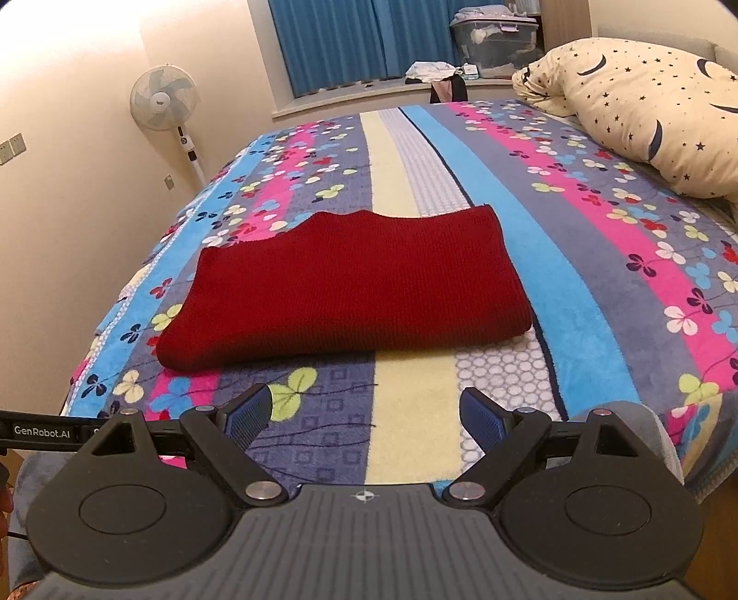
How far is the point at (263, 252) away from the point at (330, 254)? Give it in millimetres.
128 mm.
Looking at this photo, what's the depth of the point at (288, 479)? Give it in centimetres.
31.4 cm.
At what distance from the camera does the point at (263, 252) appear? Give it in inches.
22.2 in.
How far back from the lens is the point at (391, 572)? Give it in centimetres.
3.9 cm.
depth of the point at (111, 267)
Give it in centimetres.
138.5 cm.
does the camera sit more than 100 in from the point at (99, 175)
No.
